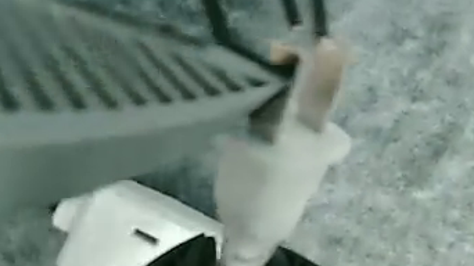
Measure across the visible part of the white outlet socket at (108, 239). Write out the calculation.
Physical size ≈ 3.6 cm
Edge pixels: (57, 258), (192, 209)
Apparent size = √((192 − 57)² + (258 − 209)²) = 144 px
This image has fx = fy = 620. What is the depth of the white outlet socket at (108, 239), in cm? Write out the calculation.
Depth = focal length × physical size ÷ apparent size = 620 × 3.6 ÷ 144 = 15.5 cm
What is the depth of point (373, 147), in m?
0.176
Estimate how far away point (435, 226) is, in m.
0.176
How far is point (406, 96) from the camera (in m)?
0.176
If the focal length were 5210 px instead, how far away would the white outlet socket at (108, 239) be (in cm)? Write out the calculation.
Depth = focal length × physical size ÷ apparent size = 5210 × 3.6 ÷ 144 = 130.2 cm
